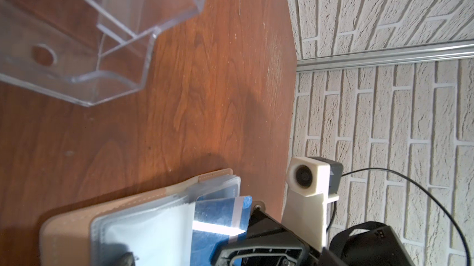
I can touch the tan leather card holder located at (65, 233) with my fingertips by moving 6.7 centimeters left, 2.6 centimeters up and 0.9 centimeters back.
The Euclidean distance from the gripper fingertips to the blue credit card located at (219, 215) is 4.9 centimeters.
